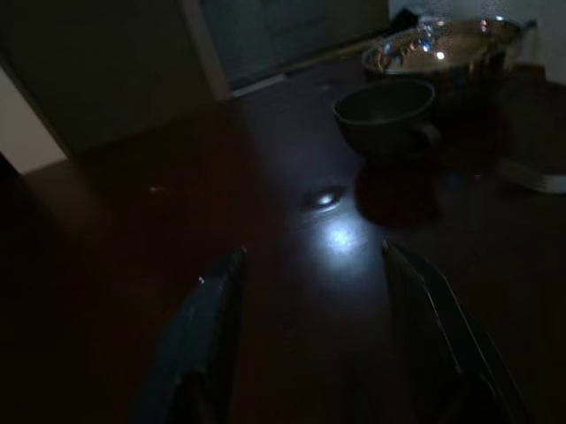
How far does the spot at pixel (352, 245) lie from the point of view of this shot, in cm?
28.9 cm
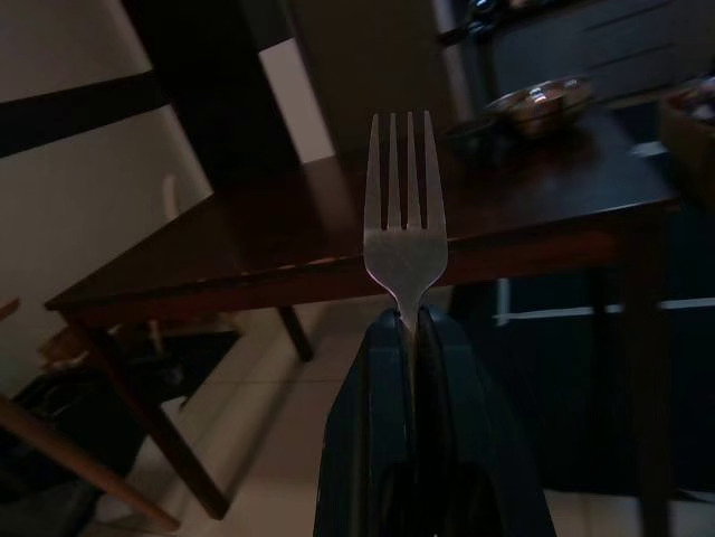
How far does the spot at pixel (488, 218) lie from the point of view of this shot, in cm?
54.9 cm
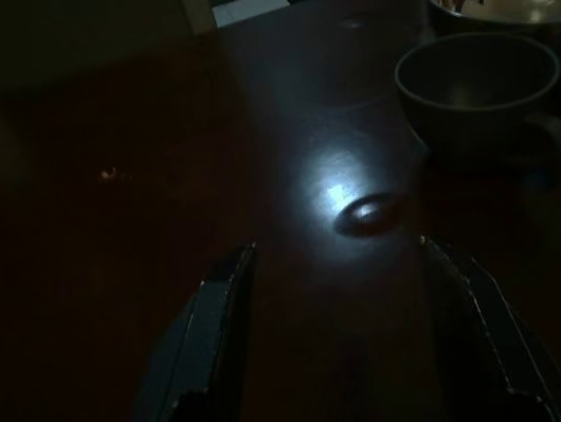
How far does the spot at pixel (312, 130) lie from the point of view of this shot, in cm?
36.2 cm
